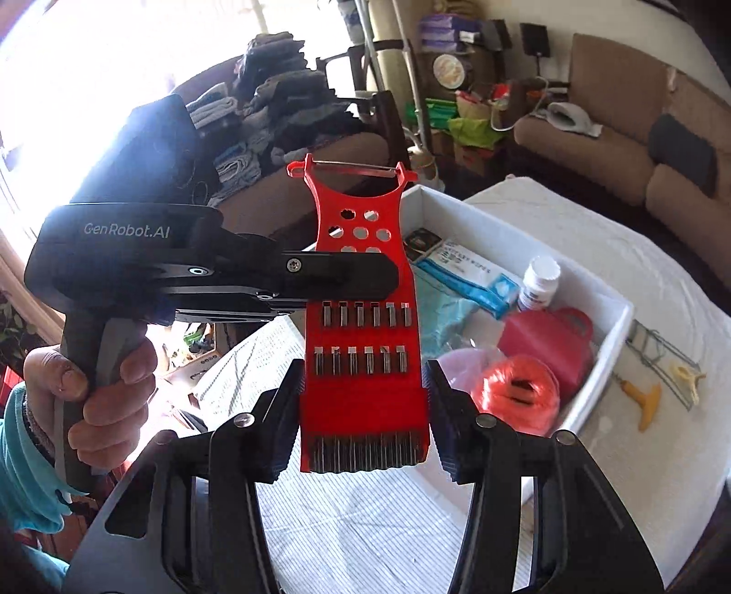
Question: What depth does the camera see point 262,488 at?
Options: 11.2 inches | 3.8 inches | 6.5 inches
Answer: 11.2 inches

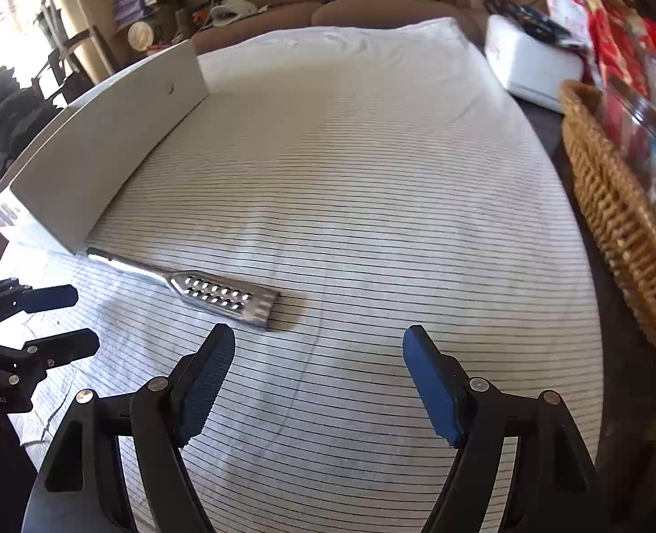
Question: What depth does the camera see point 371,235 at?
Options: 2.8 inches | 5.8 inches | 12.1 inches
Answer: 5.8 inches

